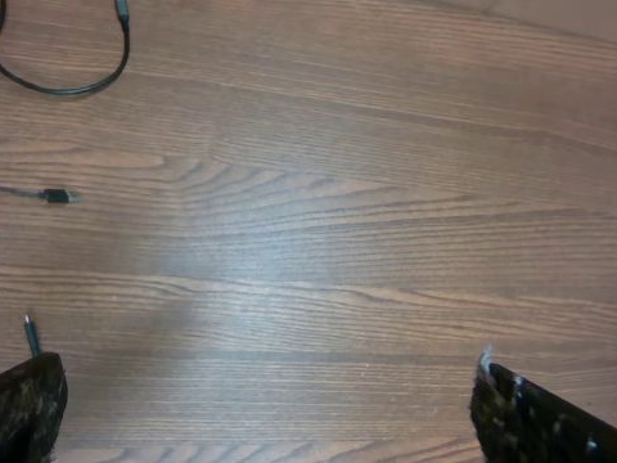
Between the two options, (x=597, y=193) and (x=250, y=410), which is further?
(x=597, y=193)

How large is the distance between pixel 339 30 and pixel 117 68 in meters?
0.263

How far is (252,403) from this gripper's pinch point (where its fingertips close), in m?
0.355

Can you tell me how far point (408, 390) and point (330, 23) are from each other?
436 millimetres

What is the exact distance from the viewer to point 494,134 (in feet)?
1.829

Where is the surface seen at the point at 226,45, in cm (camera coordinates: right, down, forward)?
(-9.2, -20.8, 46.0)

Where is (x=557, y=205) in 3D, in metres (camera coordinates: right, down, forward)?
(0.326, -0.035, 0.573)

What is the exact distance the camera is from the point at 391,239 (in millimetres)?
491

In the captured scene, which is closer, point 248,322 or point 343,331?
point 248,322

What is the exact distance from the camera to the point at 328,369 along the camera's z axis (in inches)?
17.60

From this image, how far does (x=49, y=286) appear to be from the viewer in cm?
37.3

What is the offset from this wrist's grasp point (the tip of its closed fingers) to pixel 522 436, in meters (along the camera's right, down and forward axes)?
(0.049, 0.005, -0.013)

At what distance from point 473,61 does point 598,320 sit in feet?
1.231

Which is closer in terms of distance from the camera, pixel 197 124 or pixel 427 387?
pixel 197 124

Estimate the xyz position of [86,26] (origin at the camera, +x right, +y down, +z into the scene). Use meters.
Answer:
(-0.231, -0.214, 0.415)

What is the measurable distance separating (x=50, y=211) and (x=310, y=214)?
0.862 feet

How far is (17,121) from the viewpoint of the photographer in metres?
0.383

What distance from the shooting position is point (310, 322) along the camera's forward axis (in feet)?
1.469

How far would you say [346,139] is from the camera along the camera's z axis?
49.1 centimetres

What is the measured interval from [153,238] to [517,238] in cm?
44.0

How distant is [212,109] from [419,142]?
25.1 centimetres

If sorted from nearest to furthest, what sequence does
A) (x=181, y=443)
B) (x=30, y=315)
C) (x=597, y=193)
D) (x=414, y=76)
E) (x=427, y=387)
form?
1. (x=30, y=315)
2. (x=181, y=443)
3. (x=427, y=387)
4. (x=414, y=76)
5. (x=597, y=193)

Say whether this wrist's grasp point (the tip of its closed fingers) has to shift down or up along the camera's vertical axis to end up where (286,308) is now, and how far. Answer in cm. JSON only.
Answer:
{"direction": "down", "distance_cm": 4.7}

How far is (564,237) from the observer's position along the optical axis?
1.871 feet

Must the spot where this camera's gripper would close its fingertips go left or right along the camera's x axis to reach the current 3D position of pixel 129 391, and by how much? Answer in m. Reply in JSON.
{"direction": "left", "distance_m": 0.162}

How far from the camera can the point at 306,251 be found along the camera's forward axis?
0.457 metres

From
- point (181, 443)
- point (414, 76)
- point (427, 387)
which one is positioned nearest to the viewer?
point (181, 443)
